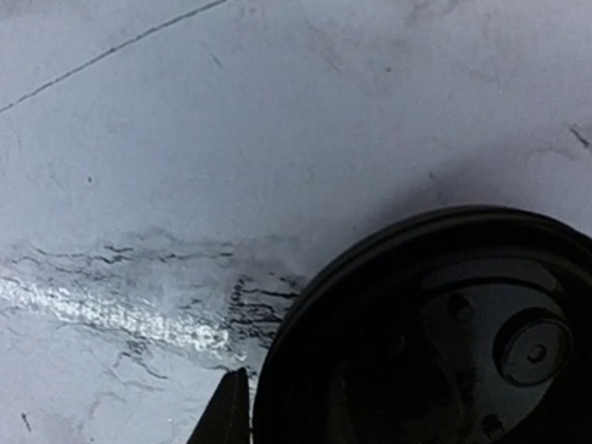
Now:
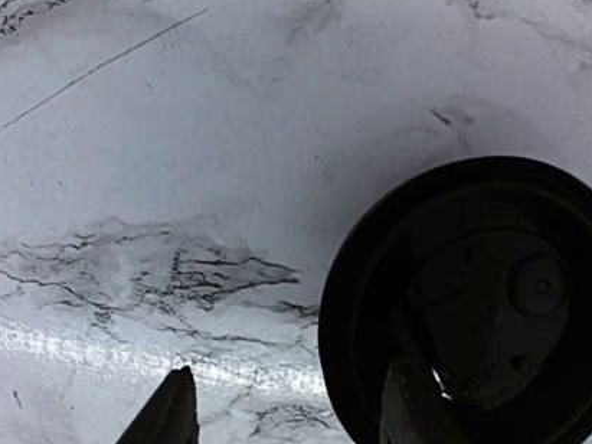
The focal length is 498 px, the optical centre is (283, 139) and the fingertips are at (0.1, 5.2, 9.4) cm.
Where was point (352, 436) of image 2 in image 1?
out of view
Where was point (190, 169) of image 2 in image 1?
[267, 176]
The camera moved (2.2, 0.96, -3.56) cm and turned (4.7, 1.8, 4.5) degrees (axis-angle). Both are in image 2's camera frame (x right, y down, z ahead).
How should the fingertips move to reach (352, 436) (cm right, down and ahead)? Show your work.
Same point in image 1: out of view, so can't triangulate
Depth by eye: about 12.2 cm
Right of the camera: about 1.9 cm
Down from the camera: about 8.3 cm
Offset = (right, down, depth) - fingertips = (1.9, 8.3, 12.2) - (0.1, 5.2, 9.4) = (1.8, 3.1, 2.8) cm
Would closing now pinch that exact spot? no
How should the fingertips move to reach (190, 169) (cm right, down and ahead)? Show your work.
Same point in image 1: (267, 176)
Lens distortion: small
With the camera's turn undone = (267, 176) rotated by (-4.7, -1.8, -4.5) degrees = (256, 219)
Shift in x = 256 - 190 = 66 px
Pixels from centre = 256 - 283 = -27 px
Depth = (focal length * move right - pixels from centre * move ahead) / shift = (498 * 2.2 - (-27) * (-3.56)) / 66 = (1095.6 - 96.12) / 66 = 999.48 / 66 = 15.1 cm
Right of the camera = (x - centre x) * depth / focal length = (190 - 283) * 15.1 / 498 = -2.8 cm
Down from the camera = (y - centre y) * depth / focal length = (169 - 139) * 15.1 / 498 = 0.9 cm
Offset = (right, down, depth) - fingertips = (-2.8, 0.9, 15.1) - (0.1, 5.2, 9.4) = (-2.9, -4.3, 5.7) cm
Would closing now pinch that exact spot? no
